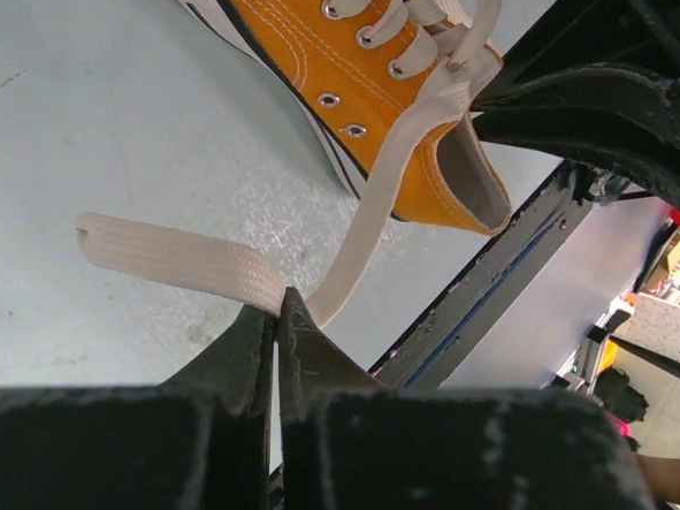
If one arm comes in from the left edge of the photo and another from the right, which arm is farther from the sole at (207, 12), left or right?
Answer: right
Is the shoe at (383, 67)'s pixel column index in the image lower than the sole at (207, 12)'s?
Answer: no
